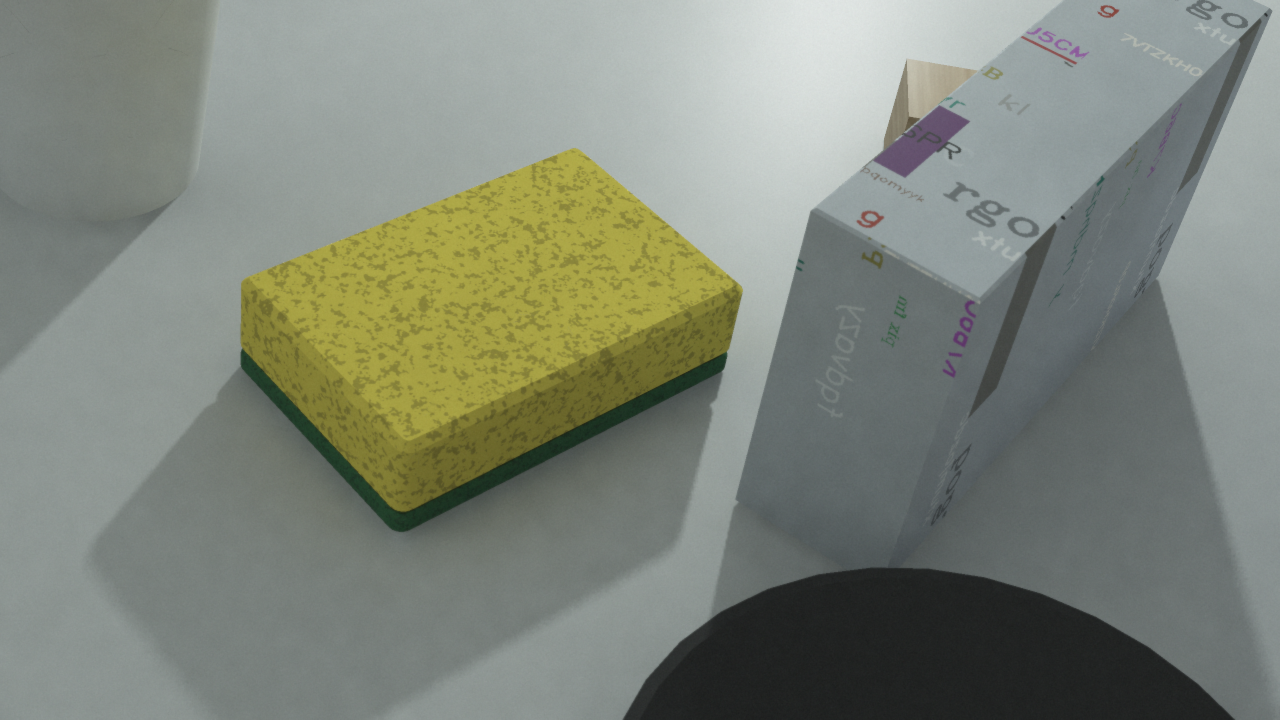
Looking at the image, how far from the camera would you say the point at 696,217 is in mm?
543

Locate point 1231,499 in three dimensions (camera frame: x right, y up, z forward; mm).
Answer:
(151, -36, 490)

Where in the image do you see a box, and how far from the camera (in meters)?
[984, 266], 0.397 meters

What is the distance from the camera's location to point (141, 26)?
462mm

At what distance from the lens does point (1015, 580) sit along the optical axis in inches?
18.08

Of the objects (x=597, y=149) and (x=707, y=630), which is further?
(x=597, y=149)

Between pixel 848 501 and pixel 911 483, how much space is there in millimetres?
20

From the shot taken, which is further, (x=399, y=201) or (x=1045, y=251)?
(x=399, y=201)

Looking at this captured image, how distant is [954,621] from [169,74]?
9.21 inches

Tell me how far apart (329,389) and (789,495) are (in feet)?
0.36

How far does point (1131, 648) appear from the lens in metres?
0.42

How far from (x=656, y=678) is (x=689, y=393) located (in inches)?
4.43

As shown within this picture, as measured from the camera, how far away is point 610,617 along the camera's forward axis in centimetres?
43.3

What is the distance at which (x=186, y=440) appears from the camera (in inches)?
17.86

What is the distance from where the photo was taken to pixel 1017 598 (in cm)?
42.4

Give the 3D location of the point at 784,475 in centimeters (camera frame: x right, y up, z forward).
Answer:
(3.4, -2.7, 44.9)

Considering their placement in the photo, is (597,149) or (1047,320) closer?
(1047,320)

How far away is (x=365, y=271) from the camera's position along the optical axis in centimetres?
46.2
